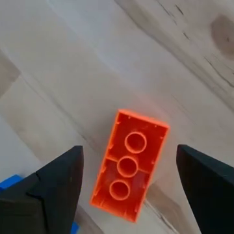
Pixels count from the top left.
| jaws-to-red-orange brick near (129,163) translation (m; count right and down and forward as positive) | (+0.000, +0.016, +0.015) |
